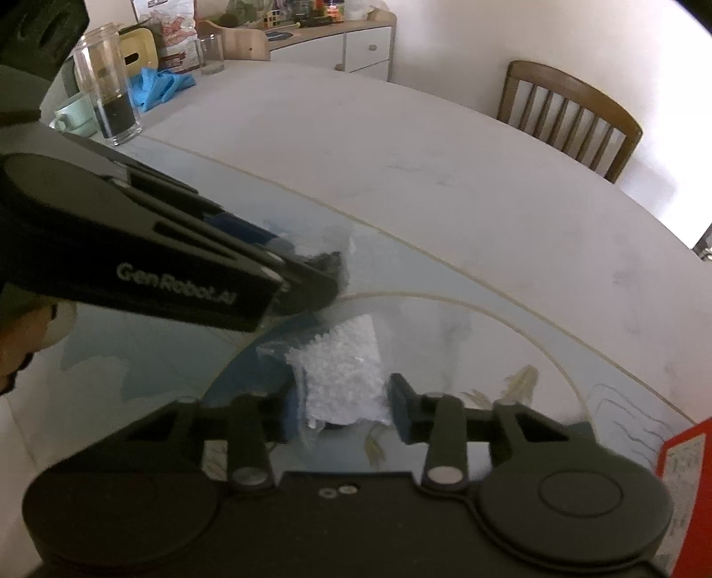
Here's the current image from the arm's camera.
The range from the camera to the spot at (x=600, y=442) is 6 inches.
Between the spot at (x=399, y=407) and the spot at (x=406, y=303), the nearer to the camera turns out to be the spot at (x=399, y=407).
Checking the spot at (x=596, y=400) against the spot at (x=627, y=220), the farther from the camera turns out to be the spot at (x=627, y=220).
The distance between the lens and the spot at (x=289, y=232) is 9 inches.
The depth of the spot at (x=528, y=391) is 7 inches.
